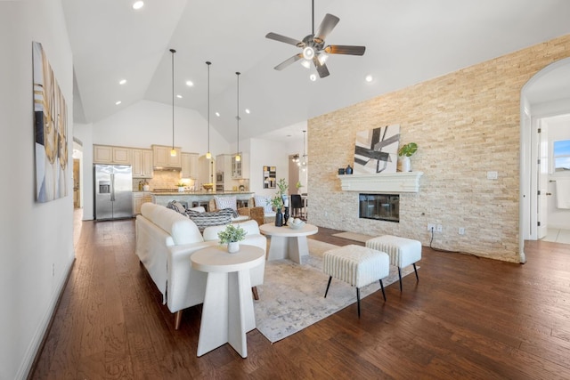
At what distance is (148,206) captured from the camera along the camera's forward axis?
10.7 feet

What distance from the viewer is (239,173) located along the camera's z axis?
9.87 meters

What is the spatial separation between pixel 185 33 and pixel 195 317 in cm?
493

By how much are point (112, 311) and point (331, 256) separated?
2122 millimetres

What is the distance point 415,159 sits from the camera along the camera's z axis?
471 centimetres

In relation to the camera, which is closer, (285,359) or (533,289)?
(285,359)

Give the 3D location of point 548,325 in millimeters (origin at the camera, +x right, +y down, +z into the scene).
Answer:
(2188, 1126, 2033)

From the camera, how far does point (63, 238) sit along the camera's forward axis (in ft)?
9.75

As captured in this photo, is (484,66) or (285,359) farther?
(484,66)

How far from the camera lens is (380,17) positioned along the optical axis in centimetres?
372

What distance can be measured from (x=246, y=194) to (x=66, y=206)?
3727 mm

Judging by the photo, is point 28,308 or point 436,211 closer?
point 28,308

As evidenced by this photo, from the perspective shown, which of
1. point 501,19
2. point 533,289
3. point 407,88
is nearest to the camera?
point 533,289

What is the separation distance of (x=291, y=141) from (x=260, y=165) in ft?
5.58

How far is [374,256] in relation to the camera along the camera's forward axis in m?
2.39

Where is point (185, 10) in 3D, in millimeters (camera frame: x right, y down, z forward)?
(-1621, -2937, 3992)

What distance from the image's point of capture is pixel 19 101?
1.43 meters

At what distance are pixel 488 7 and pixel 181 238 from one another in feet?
15.1

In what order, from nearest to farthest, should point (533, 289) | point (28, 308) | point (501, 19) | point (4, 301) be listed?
point (4, 301)
point (28, 308)
point (533, 289)
point (501, 19)

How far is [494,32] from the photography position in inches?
133

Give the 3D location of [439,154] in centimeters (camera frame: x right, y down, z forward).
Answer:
(276, -64, 437)

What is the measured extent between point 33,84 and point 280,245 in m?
3.09

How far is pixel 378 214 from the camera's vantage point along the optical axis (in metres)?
5.48
